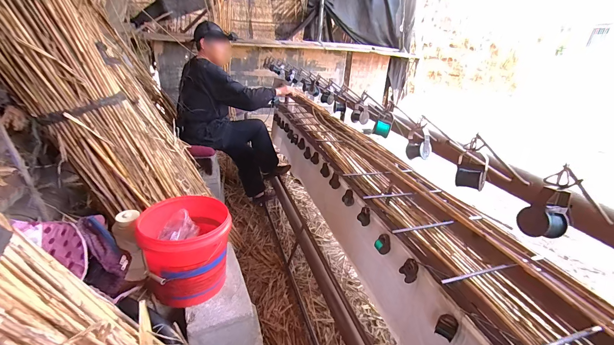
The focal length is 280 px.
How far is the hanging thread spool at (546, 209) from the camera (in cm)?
41.5
